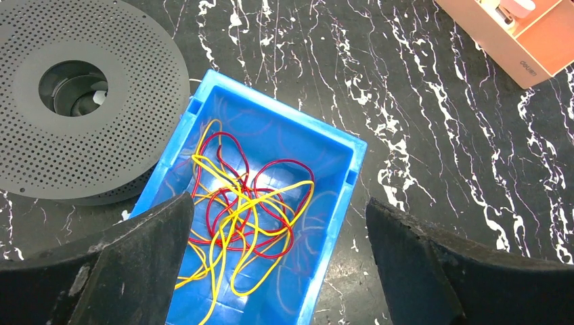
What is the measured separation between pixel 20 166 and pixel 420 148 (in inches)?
17.34

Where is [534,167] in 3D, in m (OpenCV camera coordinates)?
(0.392, 0.003, 0.448)

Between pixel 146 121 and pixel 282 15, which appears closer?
pixel 146 121

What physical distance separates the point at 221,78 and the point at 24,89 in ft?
0.557

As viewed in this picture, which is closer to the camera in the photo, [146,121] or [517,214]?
[146,121]

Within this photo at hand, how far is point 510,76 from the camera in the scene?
18.81 inches

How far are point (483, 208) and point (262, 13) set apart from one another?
0.411m

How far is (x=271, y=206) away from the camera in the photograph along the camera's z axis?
0.336 m

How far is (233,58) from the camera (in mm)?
370

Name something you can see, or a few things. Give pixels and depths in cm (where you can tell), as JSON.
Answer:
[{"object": "grey perforated disc", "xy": [135, 88], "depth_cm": 26.7}, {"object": "cables", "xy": [244, 217]}, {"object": "blue bin", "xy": [284, 112], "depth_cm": 24.9}]

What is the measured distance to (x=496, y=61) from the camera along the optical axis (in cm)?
47.6

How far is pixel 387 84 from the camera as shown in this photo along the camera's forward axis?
0.416 meters

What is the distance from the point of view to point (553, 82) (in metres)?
0.499

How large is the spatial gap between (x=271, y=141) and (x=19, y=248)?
263 millimetres

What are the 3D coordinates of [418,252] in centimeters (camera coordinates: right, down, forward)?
(4.2, 2.7, 9.0)

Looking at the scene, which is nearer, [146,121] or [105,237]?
[105,237]

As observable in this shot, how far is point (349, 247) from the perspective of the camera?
1.157 ft

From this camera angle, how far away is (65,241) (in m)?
0.286
